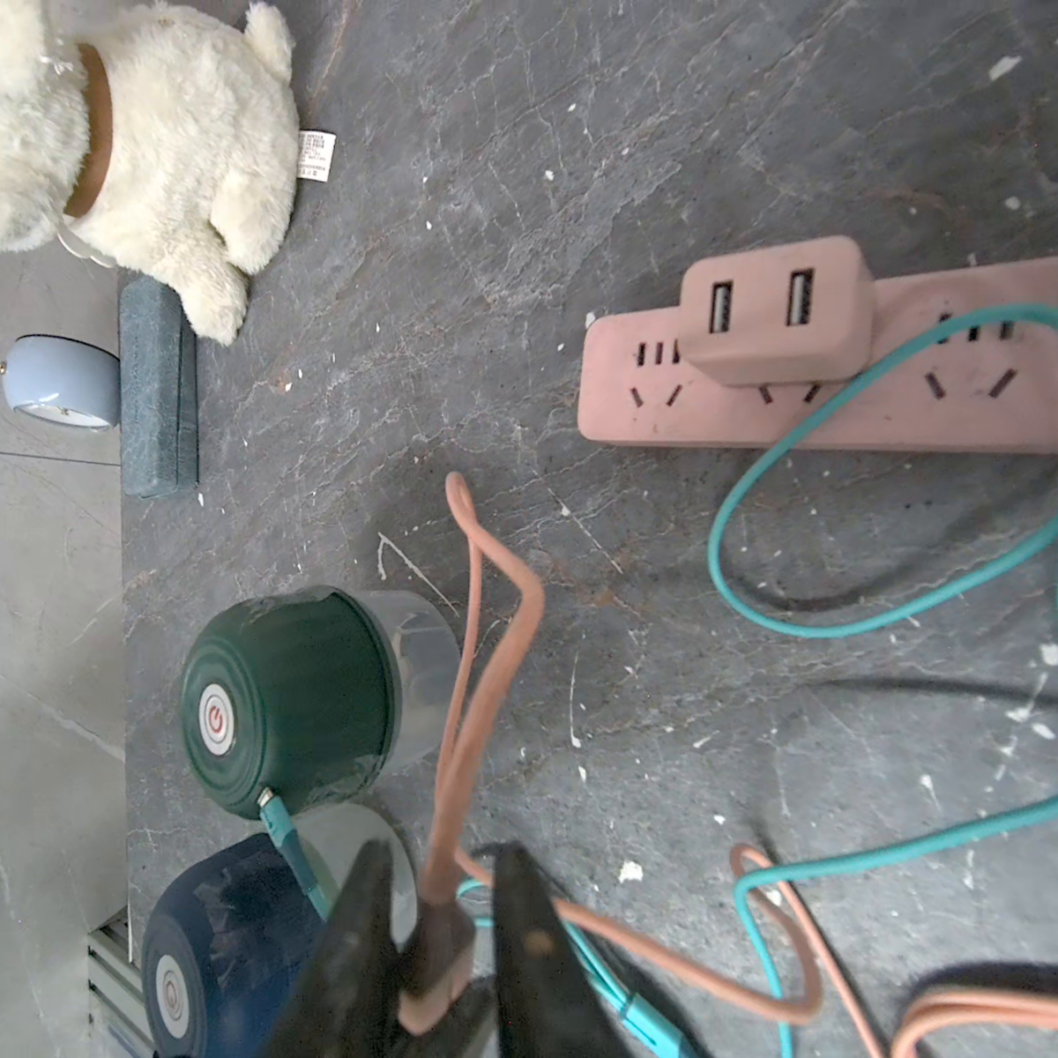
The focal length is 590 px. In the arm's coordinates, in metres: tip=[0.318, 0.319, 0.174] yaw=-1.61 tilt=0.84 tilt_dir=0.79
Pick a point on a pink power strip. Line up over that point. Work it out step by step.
Pink power strip: at (985, 394)
Going straight down, the gripper lands at: (462, 864)
Offset right in the picture ~ 0.073 m
Offset up in the picture ~ 0.089 m
Picture right, in the arm's axes = (cos(yaw), sin(yaw)) = (cos(-1.61), sin(-1.61)) = (-0.039, -0.999)
Picture up, in the arm's axes = (-sin(yaw), cos(yaw)) = (0.999, -0.039)
Move = offset right * picture right + offset up * picture up = 0.073 * (-0.039, -0.999) + 0.089 * (0.999, -0.039) = (0.086, -0.076) m
New position = tip + move = (0.318, 0.319) + (0.086, -0.076) = (0.404, 0.243) m
Distance to move = sqrt(0.086**2 + (-0.076)**2) = 0.115 m
Lined up before moving (within 0.02 m)? 0.115 >= 0.02, so no
